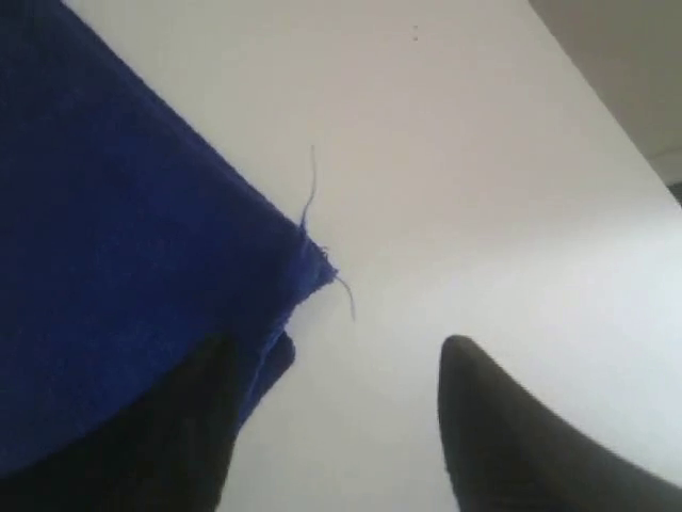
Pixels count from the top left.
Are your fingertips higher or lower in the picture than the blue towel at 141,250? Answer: lower
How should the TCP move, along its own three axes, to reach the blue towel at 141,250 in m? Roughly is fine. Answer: left 0.07 m, up 0.00 m, forward 0.06 m
